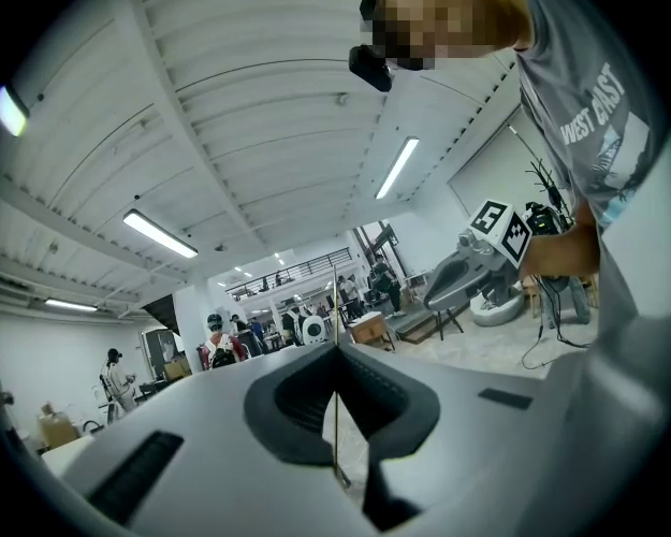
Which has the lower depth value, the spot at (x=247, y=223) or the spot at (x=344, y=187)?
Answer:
spot at (x=247, y=223)
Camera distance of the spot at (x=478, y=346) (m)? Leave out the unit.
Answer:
1.61
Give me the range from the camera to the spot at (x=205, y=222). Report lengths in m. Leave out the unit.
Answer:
1.93
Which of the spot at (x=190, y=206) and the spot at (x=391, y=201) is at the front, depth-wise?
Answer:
spot at (x=190, y=206)
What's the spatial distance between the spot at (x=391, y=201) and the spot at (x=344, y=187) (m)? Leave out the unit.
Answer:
1.76
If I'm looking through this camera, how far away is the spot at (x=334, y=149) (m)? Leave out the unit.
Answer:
1.73
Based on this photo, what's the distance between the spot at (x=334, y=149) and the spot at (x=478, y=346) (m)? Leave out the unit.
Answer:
3.14
